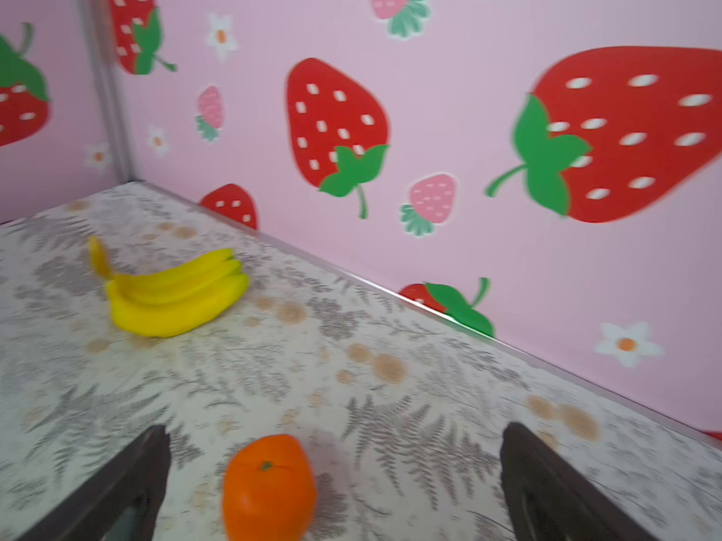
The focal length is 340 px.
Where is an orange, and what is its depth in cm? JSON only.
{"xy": [268, 479], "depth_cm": 24.4}
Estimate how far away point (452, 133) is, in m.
0.422
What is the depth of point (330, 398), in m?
0.375
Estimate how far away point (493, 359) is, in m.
0.445
